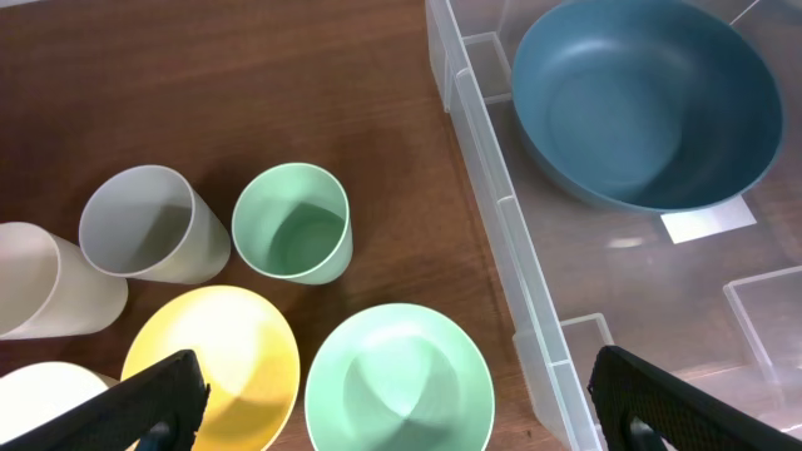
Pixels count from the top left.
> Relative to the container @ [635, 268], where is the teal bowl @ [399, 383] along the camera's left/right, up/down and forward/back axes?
Left: 190 millimetres, down: 83 millimetres, back: 22 millimetres
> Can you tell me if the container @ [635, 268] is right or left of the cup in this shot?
Right
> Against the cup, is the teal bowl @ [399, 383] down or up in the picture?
Down
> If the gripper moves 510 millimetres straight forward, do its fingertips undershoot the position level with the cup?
No
